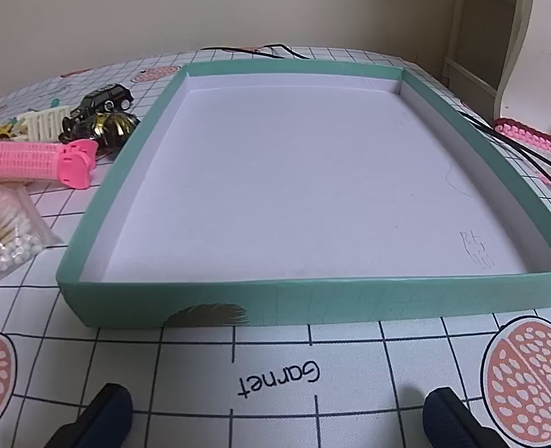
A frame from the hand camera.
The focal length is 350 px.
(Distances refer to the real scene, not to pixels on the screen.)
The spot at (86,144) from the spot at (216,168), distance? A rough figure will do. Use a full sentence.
A straight line from the spot at (86,144) to the spot at (216,168) would be 92 mm long.

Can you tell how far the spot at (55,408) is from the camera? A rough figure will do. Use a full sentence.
The distance from the camera to the spot at (55,408) is 100 mm.

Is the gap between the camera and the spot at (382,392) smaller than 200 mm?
yes

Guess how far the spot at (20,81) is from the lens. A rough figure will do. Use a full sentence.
The spot at (20,81) lies at roughly 534 mm from the camera.

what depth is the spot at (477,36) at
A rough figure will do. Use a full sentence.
The image puts the spot at (477,36) at a depth of 498 mm.

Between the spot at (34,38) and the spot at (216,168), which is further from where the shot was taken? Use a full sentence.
In terms of distance to the camera, between the spot at (216,168) and the spot at (34,38) the larger belongs to the spot at (34,38).

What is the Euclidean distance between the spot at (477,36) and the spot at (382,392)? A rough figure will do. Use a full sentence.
The distance from the spot at (477,36) to the spot at (382,392) is 659 mm.

